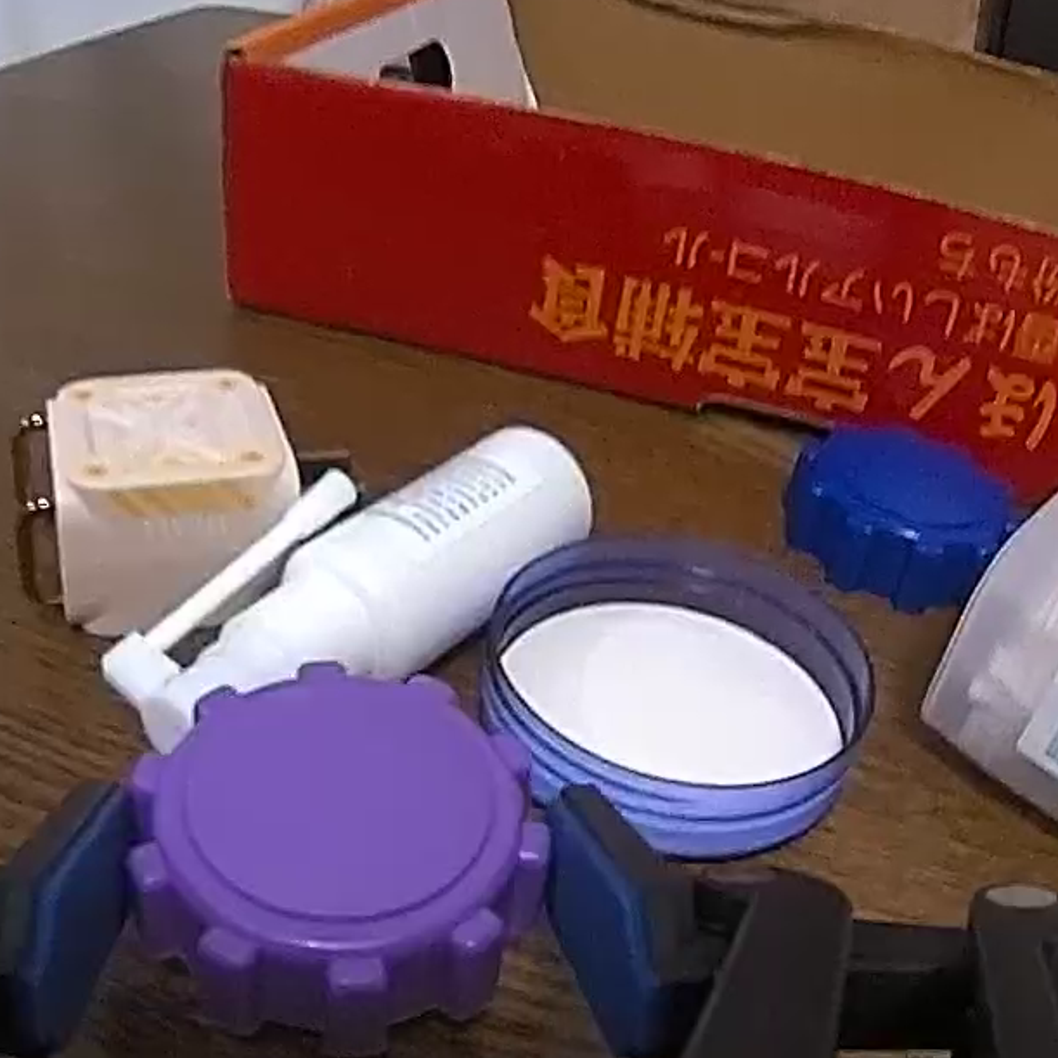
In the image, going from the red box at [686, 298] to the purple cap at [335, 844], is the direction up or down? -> down
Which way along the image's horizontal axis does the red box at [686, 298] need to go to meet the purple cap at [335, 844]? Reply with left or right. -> left
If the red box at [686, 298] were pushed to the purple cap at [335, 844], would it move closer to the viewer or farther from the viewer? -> closer
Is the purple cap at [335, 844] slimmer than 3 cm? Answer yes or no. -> No
